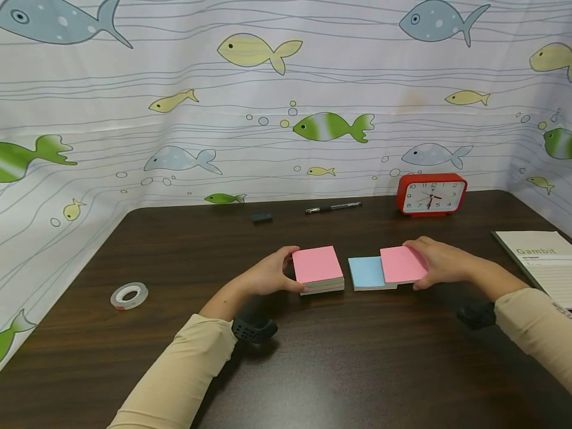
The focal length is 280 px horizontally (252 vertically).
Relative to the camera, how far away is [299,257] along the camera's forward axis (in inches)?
19.03

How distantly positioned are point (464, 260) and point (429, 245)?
0.200ft

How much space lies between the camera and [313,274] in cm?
44.7

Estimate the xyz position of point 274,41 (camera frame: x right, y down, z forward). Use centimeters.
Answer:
(-1.8, -32.3, 47.1)

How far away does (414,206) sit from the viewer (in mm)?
626

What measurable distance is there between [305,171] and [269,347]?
0.43 meters

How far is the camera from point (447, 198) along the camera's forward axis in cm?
62.2

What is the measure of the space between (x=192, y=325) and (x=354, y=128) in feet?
1.65

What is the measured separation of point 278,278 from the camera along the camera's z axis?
0.41 meters

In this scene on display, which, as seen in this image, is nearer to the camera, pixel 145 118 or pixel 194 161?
pixel 145 118

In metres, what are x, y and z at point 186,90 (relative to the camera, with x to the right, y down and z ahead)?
(-0.182, -0.256, 0.540)

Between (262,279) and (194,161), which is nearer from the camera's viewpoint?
(262,279)

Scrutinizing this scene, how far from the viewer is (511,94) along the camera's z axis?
53.4 cm

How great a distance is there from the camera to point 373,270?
481 millimetres

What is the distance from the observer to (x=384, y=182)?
69.9 centimetres

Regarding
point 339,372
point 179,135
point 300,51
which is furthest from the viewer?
point 179,135

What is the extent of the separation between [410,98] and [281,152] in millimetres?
300

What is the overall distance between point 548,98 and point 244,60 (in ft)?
2.10

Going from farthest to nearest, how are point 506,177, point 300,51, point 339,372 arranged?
point 506,177 > point 300,51 > point 339,372

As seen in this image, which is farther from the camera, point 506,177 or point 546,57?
point 506,177

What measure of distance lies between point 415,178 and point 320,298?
366 millimetres

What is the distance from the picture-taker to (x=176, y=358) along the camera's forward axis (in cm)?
32.7

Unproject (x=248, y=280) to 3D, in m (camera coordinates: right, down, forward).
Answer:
(-0.051, 0.103, 0.397)
